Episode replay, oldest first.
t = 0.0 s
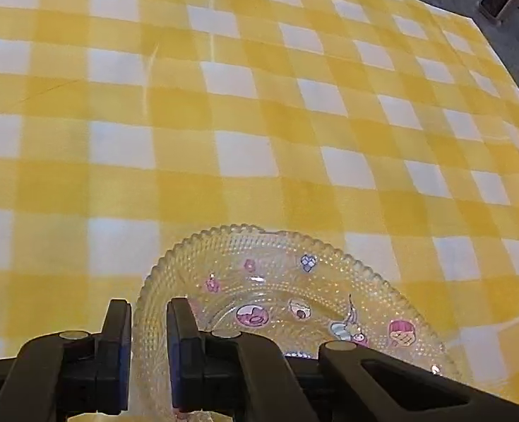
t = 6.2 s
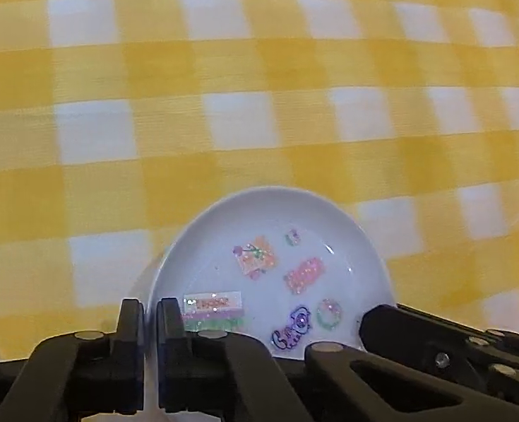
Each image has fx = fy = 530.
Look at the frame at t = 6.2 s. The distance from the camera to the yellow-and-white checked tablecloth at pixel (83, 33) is 8.0 inches.
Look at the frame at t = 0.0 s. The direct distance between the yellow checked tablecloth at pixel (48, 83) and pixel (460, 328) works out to 9.8 inches.
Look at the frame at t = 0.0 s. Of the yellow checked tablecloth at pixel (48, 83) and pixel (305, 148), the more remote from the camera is pixel (305, 148).
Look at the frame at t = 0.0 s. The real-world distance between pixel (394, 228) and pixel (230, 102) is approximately 4.4 inches.
